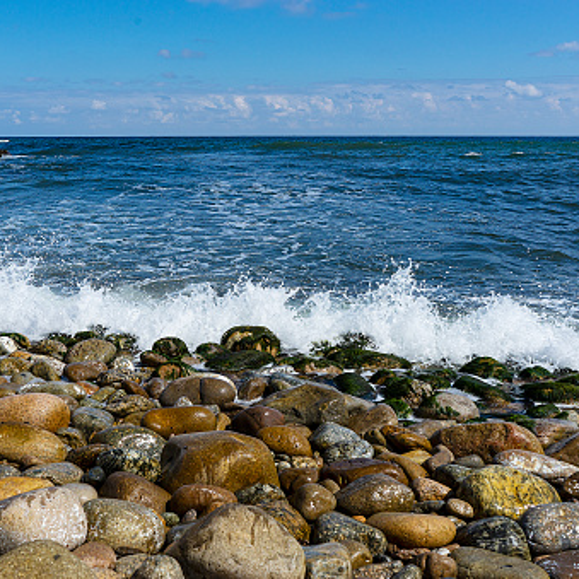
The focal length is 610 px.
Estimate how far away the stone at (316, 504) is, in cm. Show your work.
Endpoints: (303, 484), (329, 512)
Real span ≈ 24.9 cm
Apparent span = sqrt((329 - 303)^2 + (512 - 484)^2) = 38 px
Depth = focal length * real span / apparent span = 610 * 24.9 / 38 = 399.7 cm
